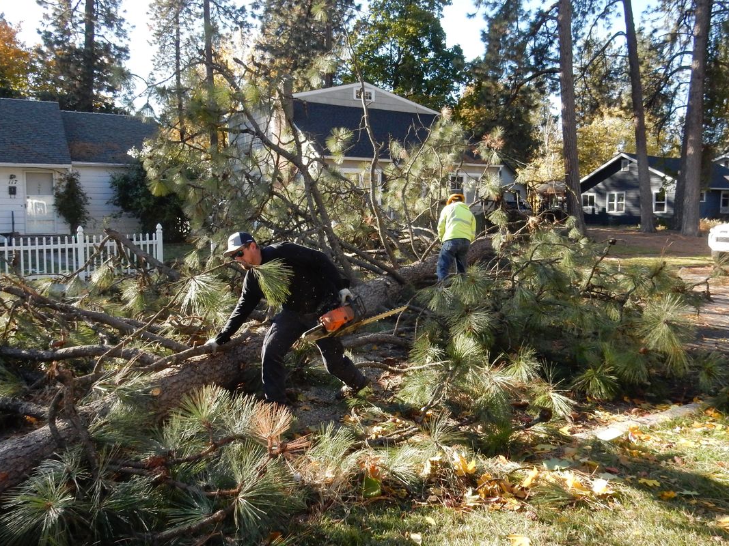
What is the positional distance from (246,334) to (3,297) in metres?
2.57

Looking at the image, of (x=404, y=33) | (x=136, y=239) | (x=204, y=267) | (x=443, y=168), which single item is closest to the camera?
(x=204, y=267)

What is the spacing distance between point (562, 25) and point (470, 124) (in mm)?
10878

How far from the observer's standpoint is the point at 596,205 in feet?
120

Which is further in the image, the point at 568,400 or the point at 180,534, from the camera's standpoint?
the point at 568,400

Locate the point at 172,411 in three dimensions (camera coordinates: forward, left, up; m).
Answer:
(3.68, 1.18, -0.85)

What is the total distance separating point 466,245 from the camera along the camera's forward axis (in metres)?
7.10

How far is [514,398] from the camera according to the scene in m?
4.32

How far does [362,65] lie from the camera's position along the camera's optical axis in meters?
30.6

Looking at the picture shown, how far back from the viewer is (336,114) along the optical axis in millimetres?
20793

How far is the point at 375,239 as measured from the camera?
27.8 ft

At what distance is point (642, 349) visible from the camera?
4924 millimetres

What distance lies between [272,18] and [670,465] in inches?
1115

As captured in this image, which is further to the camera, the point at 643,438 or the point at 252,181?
the point at 252,181

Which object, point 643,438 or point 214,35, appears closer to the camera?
point 643,438

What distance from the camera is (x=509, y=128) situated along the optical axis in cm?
2188

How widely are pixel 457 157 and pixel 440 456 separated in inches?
231

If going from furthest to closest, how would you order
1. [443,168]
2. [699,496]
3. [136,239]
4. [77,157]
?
[77,157] > [136,239] > [443,168] > [699,496]

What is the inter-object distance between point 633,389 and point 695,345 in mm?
1364

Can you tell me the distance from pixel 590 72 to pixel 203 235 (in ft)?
69.8

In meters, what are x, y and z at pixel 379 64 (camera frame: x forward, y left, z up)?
(32.24, -0.81, 11.24)

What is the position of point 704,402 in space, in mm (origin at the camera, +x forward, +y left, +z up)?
(4845, -2769, -1054)

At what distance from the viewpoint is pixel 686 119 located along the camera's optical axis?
863 inches
